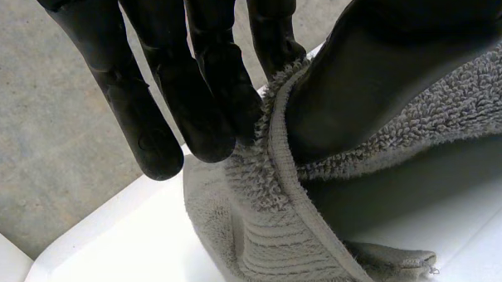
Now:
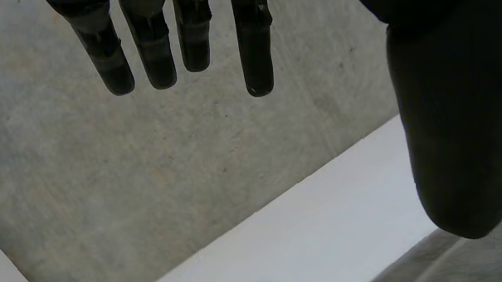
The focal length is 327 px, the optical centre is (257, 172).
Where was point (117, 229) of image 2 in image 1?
[57, 155]
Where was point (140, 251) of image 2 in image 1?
[84, 176]
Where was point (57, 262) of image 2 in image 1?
out of view
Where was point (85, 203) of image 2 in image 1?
[19, 130]
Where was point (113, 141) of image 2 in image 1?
[39, 65]
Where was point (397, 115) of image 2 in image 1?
hidden
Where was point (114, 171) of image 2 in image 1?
[45, 96]
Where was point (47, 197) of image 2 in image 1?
out of view
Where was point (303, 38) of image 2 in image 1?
out of view
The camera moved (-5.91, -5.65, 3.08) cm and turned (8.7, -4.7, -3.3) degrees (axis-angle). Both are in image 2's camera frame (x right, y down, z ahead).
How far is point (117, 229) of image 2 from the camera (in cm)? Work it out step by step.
Same point in image 1: (57, 155)
Lens distortion: small
Corrected for the turn = (57, 155) rotated by (-8.7, 4.7, 3.3) degrees = (92, 194)
Disparity in y = 194 - 229 = -35 px
Pixels from centre = 194 - 172 = 22 px
Depth = (focal length · move down - pixels from centre · move ahead) / disparity = (327 · (-5.65) - 22 · 3.08) / (-35) = (-1847.55 - 67.76) / (-35) = -1915.31 / (-35) = 54.7 cm
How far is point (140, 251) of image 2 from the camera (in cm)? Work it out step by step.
Same point in image 1: (84, 176)
Lens distortion: small
Corrected for the turn = (84, 176) rotated by (-8.7, 4.7, 3.3) degrees = (114, 216)
Disparity in y = 216 - 251 = -35 px
Pixels from centre = 216 - 172 = 44 px
Depth = (focal length · move down - pixels from centre · move ahead) / disparity = (327 · (-5.65) - 44 · 3.08) / (-35) = (-1847.55 - 135.52) / (-35) = -1983.07 / (-35) = 56.7 cm
